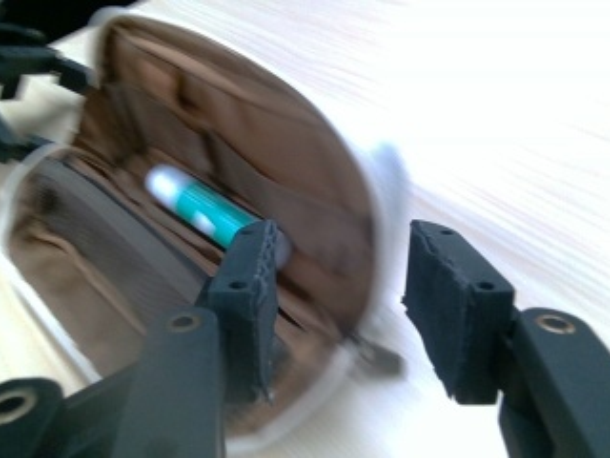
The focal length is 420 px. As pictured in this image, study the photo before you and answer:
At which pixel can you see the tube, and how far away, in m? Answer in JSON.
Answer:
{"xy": [206, 210], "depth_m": 0.238}

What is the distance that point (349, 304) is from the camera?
174 mm

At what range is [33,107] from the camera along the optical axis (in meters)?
0.378

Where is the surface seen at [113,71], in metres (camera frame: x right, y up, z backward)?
(-0.115, 0.094, -0.248)

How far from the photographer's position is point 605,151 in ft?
0.838

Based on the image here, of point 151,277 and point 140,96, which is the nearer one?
point 151,277

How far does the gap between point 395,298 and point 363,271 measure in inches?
2.29

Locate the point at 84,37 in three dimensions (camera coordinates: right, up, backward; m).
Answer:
(-0.245, 0.213, -0.459)

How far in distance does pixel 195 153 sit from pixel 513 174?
19.3 centimetres

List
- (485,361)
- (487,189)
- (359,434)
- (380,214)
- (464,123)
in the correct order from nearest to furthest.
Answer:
(485,361), (380,214), (359,434), (487,189), (464,123)

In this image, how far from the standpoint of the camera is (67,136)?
34.4 cm

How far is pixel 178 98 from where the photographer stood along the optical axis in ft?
0.723

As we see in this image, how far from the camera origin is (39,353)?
0.222 meters

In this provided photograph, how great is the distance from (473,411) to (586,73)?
0.268 meters

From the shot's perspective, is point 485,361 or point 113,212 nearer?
point 485,361

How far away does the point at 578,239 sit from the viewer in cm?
22.0

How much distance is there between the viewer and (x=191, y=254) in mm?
195

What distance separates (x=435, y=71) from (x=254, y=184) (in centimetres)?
20.1
